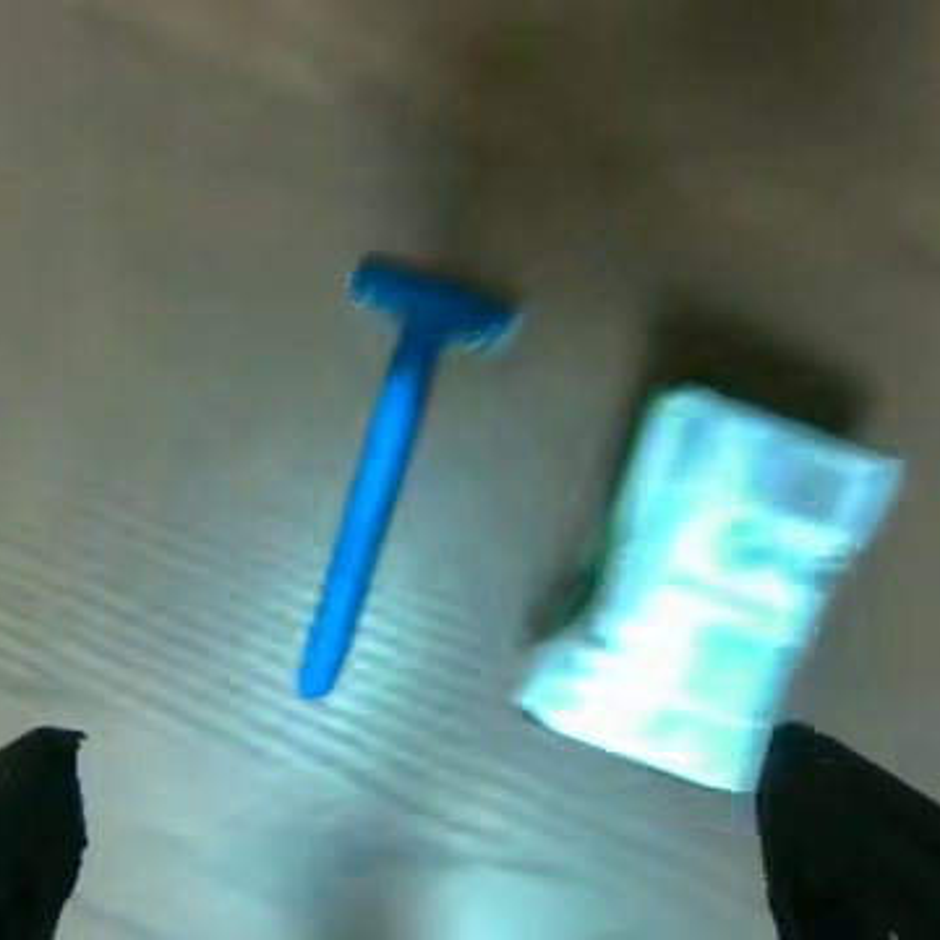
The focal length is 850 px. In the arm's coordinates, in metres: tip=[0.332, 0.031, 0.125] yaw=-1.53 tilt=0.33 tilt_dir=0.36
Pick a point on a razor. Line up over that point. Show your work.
Razor: at (398, 471)
Where the gripper would land: (450, 524)
Offset right in the picture ≈ -0.013 m
Offset up in the picture ≈ 0.015 m
Picture right, in the arm's axes = (cos(yaw), sin(yaw)) = (cos(-1.53), sin(-1.53)) = (0.041, -0.999)
Picture up, in the arm's axes = (-sin(yaw), cos(yaw)) = (0.999, 0.041)
Move = offset right × picture right + offset up × picture up = -0.013 × (0.041, -0.999) + 0.015 × (0.999, 0.041) = (0.014, 0.014) m
Goal = tip + move = (0.332, 0.031) + (0.014, 0.014) = (0.346, 0.045) m
Length of the move = √(0.014² + 0.014²) = 0.01980 m
Lined up before moving (within 0.02 m)? 0.01980 < 0.02, so yes
